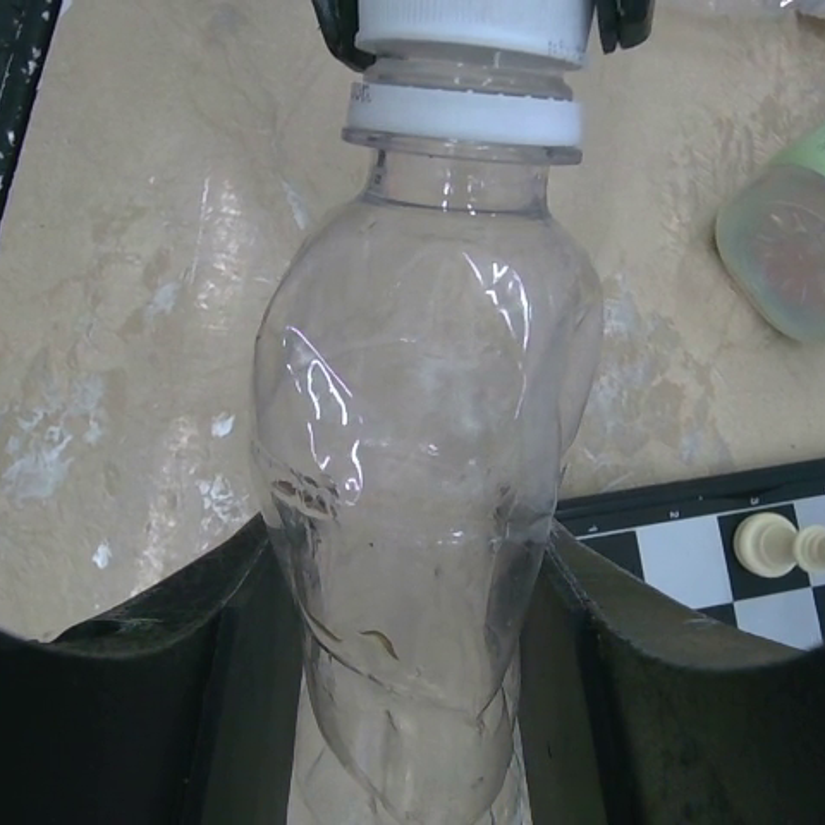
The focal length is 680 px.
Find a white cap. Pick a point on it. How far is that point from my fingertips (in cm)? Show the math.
Where the fingertips would meet: pixel (407, 504), depth ≈ 14.9 cm
White cap: pixel (528, 26), depth ≈ 7.6 cm
Forward = object depth - fingertip depth = 7.6 - 14.9 = -7.3 cm
Right of the fingertips ≈ 1.4 cm
Down from the fingertips ≈ -6.3 cm
Distance = sqrt(forward^2 + right^2 + down^2) = sqrt((-7.3)^2 + 1.4^2 + (-6.3)^2) = 9.7 cm
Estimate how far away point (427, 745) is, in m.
0.09
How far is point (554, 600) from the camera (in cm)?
9.3
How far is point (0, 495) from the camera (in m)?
0.27
